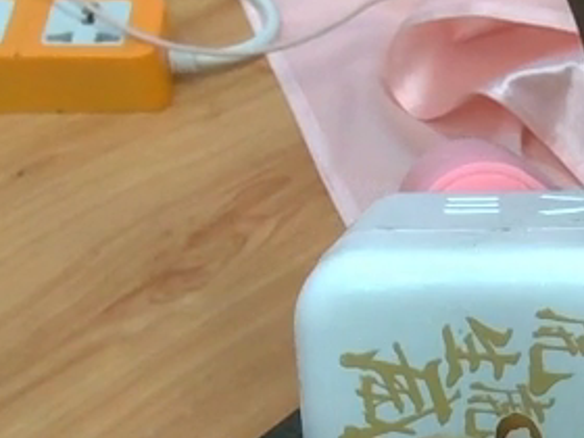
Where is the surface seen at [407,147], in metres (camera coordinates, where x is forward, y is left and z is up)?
(0.414, -0.053, 0.033)

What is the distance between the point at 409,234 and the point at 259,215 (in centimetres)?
28.2

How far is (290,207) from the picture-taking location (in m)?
0.399

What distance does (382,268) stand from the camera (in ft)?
0.349

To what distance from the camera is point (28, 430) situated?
33.3cm

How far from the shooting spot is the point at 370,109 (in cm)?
43.4

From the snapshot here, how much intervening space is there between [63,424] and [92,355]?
0.029 m

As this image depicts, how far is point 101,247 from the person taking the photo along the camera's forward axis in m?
0.391

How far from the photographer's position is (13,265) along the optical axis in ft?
1.269

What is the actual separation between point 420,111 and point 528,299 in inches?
13.17

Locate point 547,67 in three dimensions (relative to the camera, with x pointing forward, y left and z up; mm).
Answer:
(391, -112, 68)

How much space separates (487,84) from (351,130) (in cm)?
6.6

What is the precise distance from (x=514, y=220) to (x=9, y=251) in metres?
0.304

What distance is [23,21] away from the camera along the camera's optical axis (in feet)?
1.461

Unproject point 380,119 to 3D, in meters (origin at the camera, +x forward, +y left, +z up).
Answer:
(0.429, -0.042, 0.046)

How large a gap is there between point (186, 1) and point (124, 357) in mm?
225

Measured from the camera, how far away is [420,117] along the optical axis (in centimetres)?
42.6

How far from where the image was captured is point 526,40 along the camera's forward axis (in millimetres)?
400
